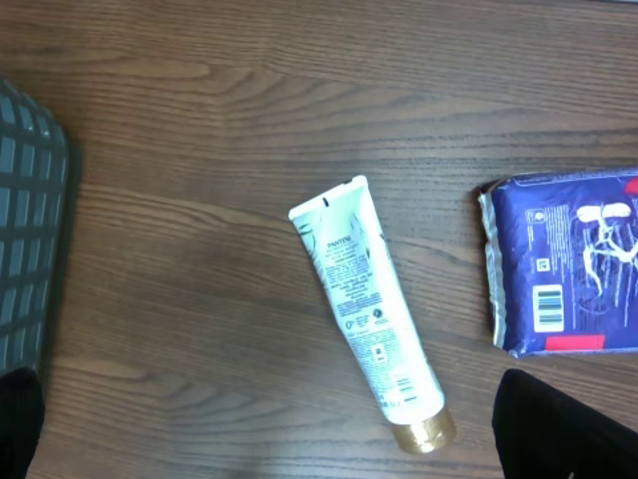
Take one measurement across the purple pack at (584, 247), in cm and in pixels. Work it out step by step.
Actual size ~ 12.5 cm
Endpoints: (580, 172), (591, 352)
Apparent size = sqrt((591 - 580)**2 + (352 - 172)**2) = 180 px
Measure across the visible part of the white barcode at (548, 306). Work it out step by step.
Actual size ~ 3.3 cm
Endpoints: (548, 285), (548, 331)
Apparent size = 331 - 285 = 46 px
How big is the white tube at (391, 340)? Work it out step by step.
Actual size ~ 21.1 cm
Endpoints: (325, 193), (439, 444)
Apparent size = sqrt((439 - 325)**2 + (444 - 193)**2) = 276 px
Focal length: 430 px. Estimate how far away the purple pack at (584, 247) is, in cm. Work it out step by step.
Depth = focal length * actual size / apparent size = 430 * 12.5 / 180 = 29.9 cm
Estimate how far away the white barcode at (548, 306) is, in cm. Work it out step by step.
Depth = focal length * actual size / apparent size = 430 * 3.3 / 46 = 30.8 cm
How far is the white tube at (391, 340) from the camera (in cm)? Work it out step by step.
Depth = focal length * actual size / apparent size = 430 * 21.1 / 276 = 32.9 cm
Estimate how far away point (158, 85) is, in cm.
39.4
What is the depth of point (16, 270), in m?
0.314
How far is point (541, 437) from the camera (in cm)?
7.3
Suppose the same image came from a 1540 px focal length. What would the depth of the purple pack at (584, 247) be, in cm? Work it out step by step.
Depth = focal length * actual size / apparent size = 1540 * 12.5 / 180 = 106.9 cm
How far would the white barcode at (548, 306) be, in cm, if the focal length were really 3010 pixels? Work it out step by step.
Depth = focal length * actual size / apparent size = 3010 * 3.3 / 46 = 215.9 cm
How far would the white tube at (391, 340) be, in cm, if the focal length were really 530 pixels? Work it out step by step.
Depth = focal length * actual size / apparent size = 530 * 21.1 / 276 = 40.5 cm
